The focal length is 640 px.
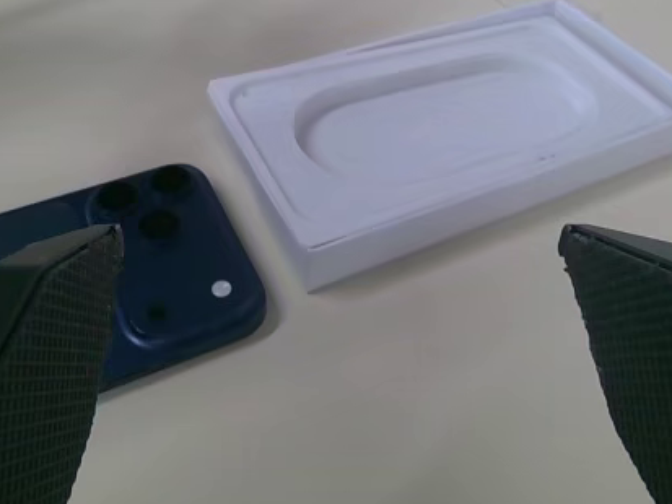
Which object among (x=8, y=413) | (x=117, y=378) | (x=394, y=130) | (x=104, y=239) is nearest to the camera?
(x=8, y=413)

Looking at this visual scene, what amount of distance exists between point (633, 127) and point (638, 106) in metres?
0.014

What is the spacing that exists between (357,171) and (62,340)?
6.63 inches

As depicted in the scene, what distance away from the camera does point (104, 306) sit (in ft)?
0.299

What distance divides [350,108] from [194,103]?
66mm

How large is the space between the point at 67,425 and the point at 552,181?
198 millimetres

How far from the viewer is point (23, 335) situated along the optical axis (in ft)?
0.214

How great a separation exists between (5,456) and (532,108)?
9.53 inches

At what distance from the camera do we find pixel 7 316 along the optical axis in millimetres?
66

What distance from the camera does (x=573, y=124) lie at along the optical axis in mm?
255

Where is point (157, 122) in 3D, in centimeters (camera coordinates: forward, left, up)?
(25.8, 7.4, 5.3)

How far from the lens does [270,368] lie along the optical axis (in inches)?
7.42

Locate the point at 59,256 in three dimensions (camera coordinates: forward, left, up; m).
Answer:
(0.077, 0.034, -0.001)

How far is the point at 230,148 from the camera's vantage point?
24.7 centimetres

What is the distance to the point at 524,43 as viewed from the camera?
291 millimetres

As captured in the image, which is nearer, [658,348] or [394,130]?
[658,348]

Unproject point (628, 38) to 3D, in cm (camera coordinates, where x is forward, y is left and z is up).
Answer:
(29.6, -13.4, 9.8)

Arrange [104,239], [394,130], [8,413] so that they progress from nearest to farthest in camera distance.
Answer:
[8,413] < [104,239] < [394,130]

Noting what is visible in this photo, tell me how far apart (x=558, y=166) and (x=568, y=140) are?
1.7cm

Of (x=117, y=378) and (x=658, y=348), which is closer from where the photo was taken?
(x=658, y=348)

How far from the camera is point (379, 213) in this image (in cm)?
21.8

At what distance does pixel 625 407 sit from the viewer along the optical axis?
89mm

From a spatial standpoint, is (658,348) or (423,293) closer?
(658,348)
